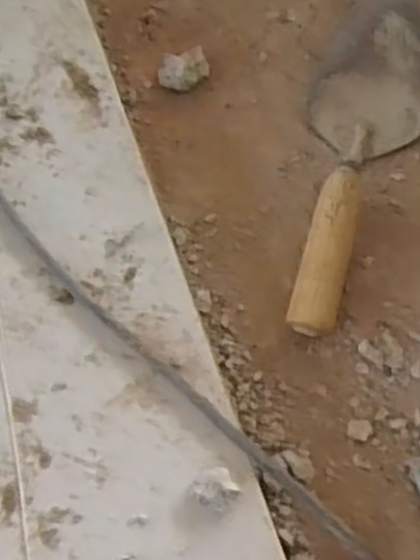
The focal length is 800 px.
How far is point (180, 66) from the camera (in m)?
0.663
